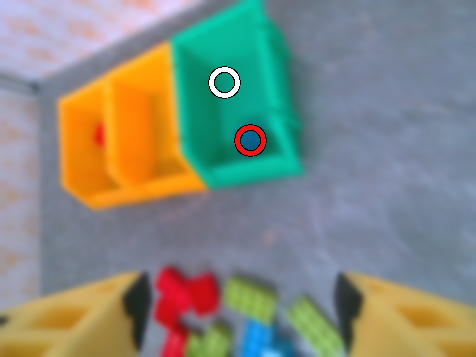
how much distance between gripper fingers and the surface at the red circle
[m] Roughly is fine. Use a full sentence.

From the end effector fingertips to the surface at the red circle it is 0.27 metres.

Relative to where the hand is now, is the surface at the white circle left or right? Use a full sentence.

In the photo, the surface at the white circle is found to the left of the gripper.

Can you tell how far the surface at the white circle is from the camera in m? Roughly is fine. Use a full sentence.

Looking through the camera, the surface at the white circle is about 0.39 metres away.

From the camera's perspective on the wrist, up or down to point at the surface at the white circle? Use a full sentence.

For pointing at the surface at the white circle, the required shift in the wrist image is up.

